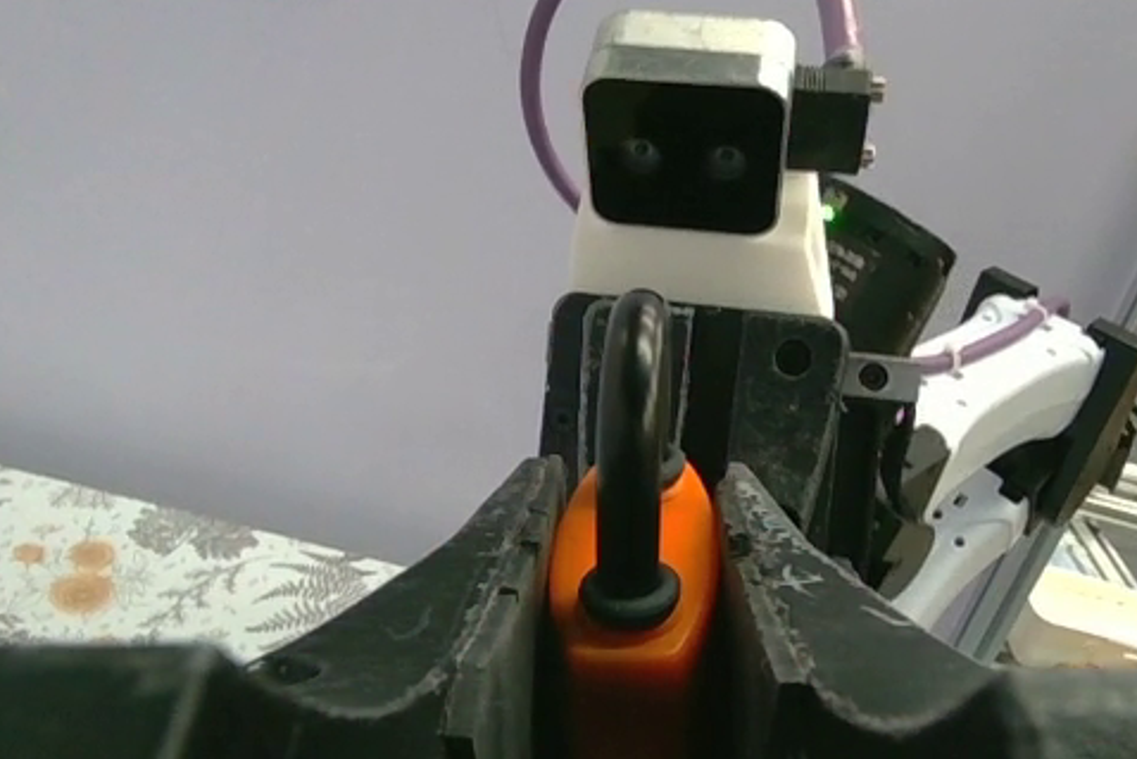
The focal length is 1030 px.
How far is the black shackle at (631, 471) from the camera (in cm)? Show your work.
Physical size ≈ 3.5 cm
Endpoints: (626, 629), (638, 292)
Size in the image = √((638 − 626)² + (629 − 292)²) = 337 px
Distance = focal length × physical size / size in the image = 1030 × 3.5 / 337 = 10.7 cm
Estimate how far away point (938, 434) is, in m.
0.379
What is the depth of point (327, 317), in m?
0.759
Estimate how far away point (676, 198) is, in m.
0.219
